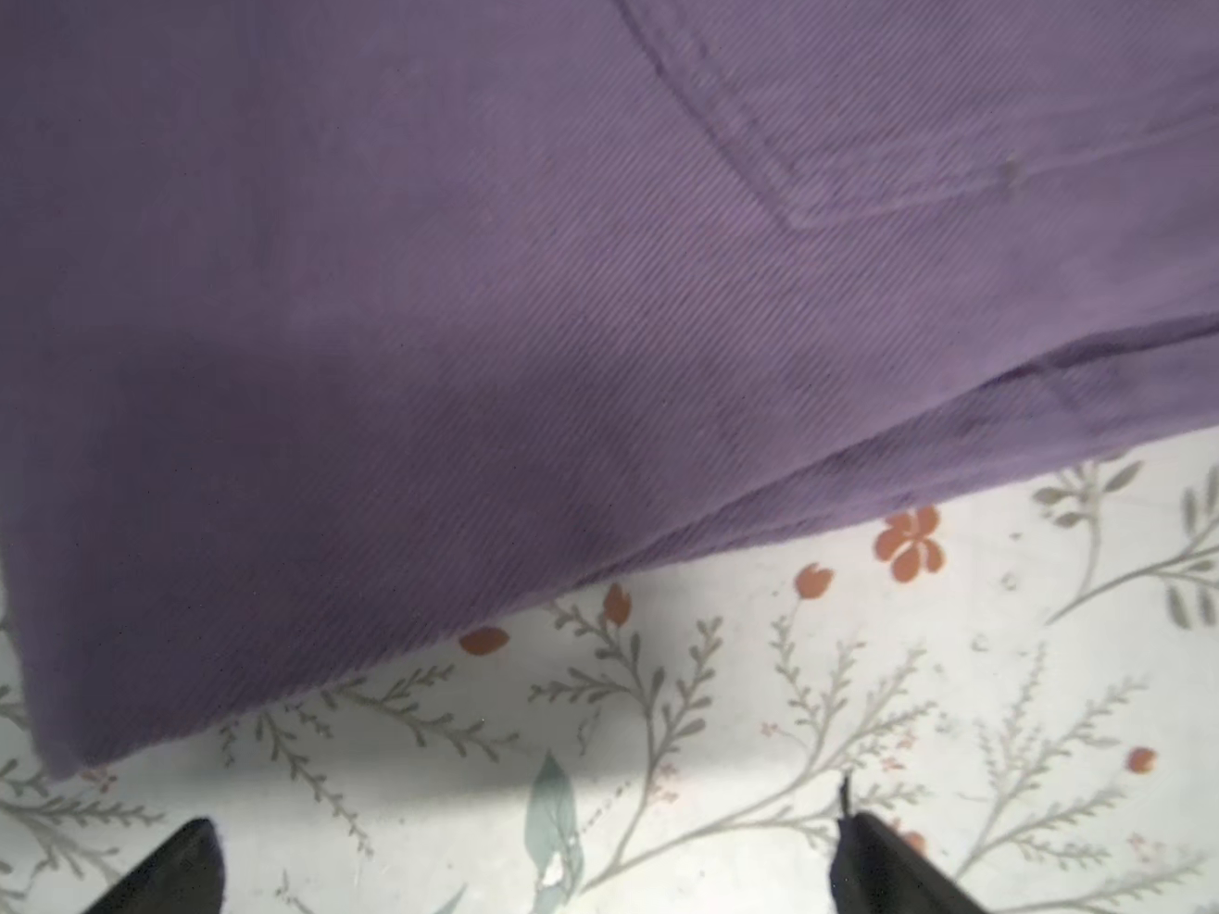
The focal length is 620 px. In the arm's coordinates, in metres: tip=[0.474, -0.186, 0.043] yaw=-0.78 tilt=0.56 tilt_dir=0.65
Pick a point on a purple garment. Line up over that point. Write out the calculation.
Purple garment: at (474, 277)
Spot straight below the gripper: (509, 787)
Error right in the picture ≈ -0.008 m
Error up in the picture ≈ 0.088 m
Picture right, in the arm's axes = (cos(yaw), sin(yaw)) = (cos(-0.78), sin(-0.78)) = (0.711, -0.703)
Picture up, in the arm's axes = (-sin(yaw), cos(yaw)) = (0.703, 0.711)
Move = error right · picture right + error up · picture up = -0.008 · (0.711, -0.703) + 0.088 · (0.703, 0.711) = (0.056, 0.068) m
Goal = tip + move = (0.474, -0.186) + (0.056, 0.068) = (0.530, -0.118) m
Distance to move = √(0.056² + 0.068²) = 0.088 m
Already lined up (within 0.02 m)? 0.088 ≥ 0.02, so no
